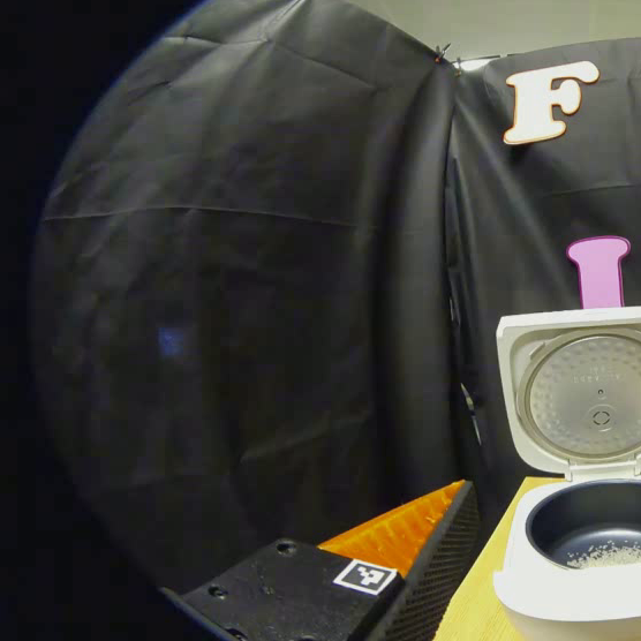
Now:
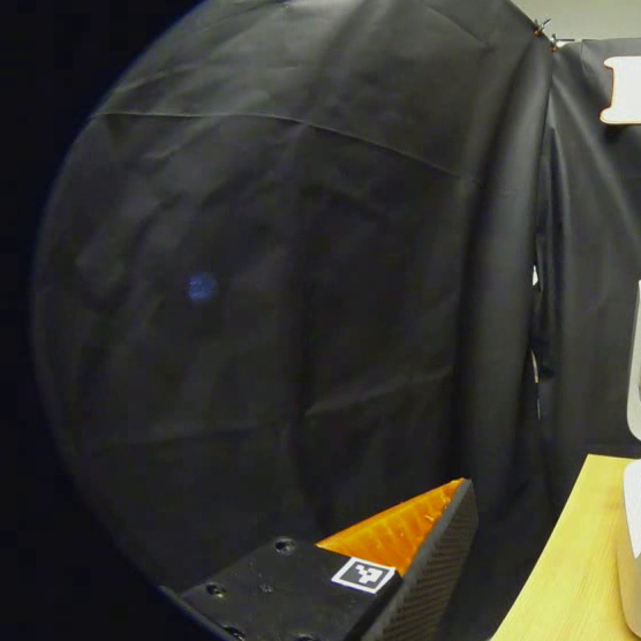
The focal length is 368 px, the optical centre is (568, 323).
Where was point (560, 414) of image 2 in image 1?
[497, 440]
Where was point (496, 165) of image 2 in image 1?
[397, 205]
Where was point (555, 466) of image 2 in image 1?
[499, 488]
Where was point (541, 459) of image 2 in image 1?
[485, 482]
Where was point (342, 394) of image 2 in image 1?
[270, 442]
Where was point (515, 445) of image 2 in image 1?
[459, 473]
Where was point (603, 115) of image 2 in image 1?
[506, 136]
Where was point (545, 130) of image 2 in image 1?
[448, 161]
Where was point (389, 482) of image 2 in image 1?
[330, 517]
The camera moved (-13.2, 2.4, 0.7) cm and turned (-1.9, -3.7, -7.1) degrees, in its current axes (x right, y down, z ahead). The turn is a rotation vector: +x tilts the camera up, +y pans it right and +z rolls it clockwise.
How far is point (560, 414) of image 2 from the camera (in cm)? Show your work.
In image 1: (497, 440)
Lens distortion: too large to triangulate
Depth by eye ≈ 87.0 cm
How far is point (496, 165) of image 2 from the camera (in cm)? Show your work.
In image 1: (397, 205)
Lens distortion: too large to triangulate
Depth by eye ≈ 70.1 cm
